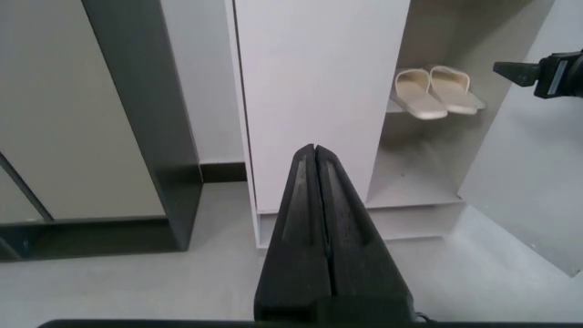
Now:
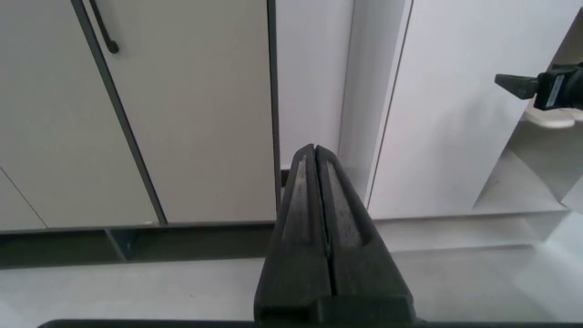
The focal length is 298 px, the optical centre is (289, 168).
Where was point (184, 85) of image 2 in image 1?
[18, 80]
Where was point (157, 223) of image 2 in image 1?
[41, 220]
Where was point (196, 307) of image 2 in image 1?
[86, 303]
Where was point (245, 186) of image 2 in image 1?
[119, 182]
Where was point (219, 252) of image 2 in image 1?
[119, 249]
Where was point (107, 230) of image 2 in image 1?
out of view
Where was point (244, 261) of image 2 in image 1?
[145, 256]
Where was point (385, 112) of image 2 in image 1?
[241, 105]
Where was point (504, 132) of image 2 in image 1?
[376, 123]
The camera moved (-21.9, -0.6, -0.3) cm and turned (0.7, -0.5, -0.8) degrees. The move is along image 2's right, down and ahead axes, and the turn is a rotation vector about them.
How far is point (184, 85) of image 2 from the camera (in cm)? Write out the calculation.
Match in image 1: (18, 80)
Lens distortion: small
Corrected for the turn = (18, 80) rotated by (-0.7, 0.5, 0.8) degrees = (25, 81)
Parallax in x = 25 − 184 = -159 px
Pixels from centre = 25 − 289 = -264 px
Depth = (focal length × move right − pixels from centre × move ahead) ÷ parallax = (298 × (-21.9) − (-264) × (-0.3)) ÷ (-159) = (-6526.2 − 79.2) ÷ (-159) = -6605.4 ÷ (-159) = 41.5 cm
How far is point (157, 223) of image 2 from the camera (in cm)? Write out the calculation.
Match in image 1: (41, 220)
Lens distortion: small
Corrected for the turn = (41, 220) rotated by (-0.7, 0.5, 0.8) degrees = (44, 220)
Parallax in x = 44 − 157 = -113 px
Pixels from centre = 44 − 289 = -245 px
Depth = (focal length × move right − pixels from centre × move ahead) ÷ parallax = (298 × (-21.9) − (-245) × (-0.3)) ÷ (-113) = (-6526.2 − 73.5) ÷ (-113) = -6599.7 ÷ (-113) = 58.4 cm
